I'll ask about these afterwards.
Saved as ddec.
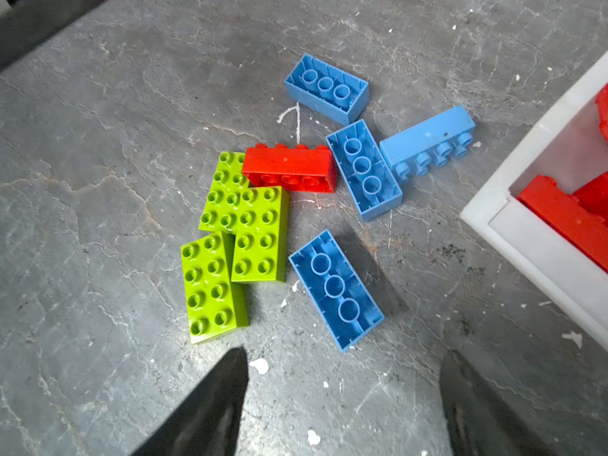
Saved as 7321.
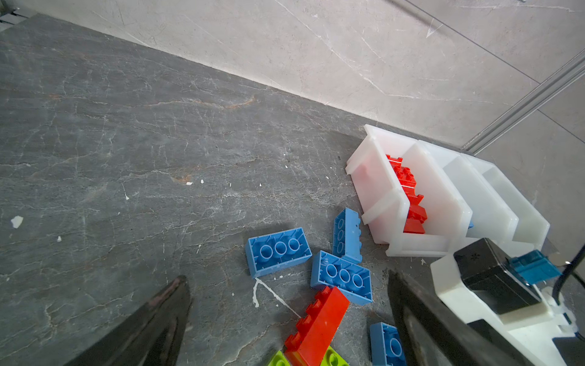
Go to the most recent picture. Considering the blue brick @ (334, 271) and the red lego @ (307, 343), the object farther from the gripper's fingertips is the blue brick.
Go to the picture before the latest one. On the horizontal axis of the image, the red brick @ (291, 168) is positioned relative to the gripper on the left.
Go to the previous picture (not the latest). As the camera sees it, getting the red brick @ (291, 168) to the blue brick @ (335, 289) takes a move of 32 millimetres right, 74 millimetres down and 18 millimetres back.
